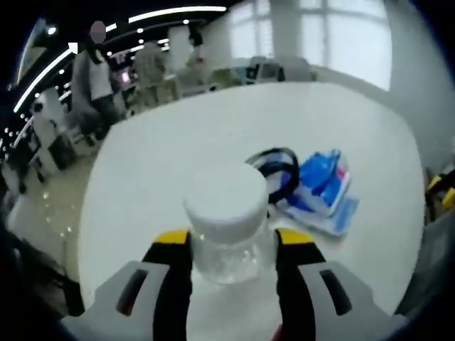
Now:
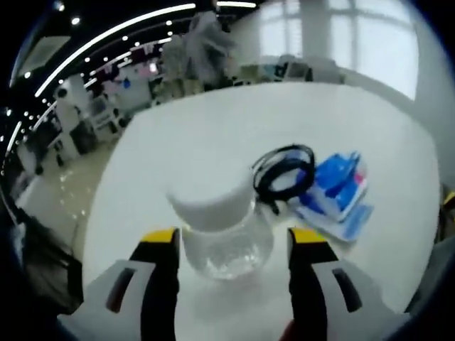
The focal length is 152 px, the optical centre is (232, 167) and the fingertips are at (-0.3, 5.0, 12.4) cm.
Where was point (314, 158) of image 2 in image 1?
[297, 159]
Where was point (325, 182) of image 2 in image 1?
[310, 181]
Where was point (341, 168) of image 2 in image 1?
[324, 166]
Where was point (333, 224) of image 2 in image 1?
[323, 220]
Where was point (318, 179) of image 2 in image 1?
[302, 179]
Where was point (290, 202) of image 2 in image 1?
[278, 204]
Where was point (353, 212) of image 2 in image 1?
[340, 206]
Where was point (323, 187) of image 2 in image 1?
[308, 186]
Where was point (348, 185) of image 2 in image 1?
[332, 181]
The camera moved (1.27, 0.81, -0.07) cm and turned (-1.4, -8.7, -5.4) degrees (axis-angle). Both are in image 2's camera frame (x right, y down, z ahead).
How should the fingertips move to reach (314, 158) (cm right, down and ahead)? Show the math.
In image 1: (297, 159)
Lens distortion: too large to triangulate
Estimated depth: about 20.0 cm
Right of the camera: about 12.0 cm
Down from the camera: about -1.4 cm
Offset = (right, down, depth) - fingertips = (12.0, -1.4, 20.0) - (-0.3, 5.0, 12.4) = (12.3, -6.4, 7.6) cm
Between the fingers? no
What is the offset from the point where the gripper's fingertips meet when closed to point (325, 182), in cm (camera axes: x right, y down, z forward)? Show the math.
In image 1: (310, 181)
Lens distortion: too large to triangulate
Estimated depth: about 20.0 cm
Right of the camera: about 14.3 cm
Down from the camera: about 2.2 cm
Offset = (right, down, depth) - fingertips = (14.3, 2.2, 20.0) - (-0.3, 5.0, 12.4) = (14.6, -2.8, 7.6) cm
Between the fingers? no
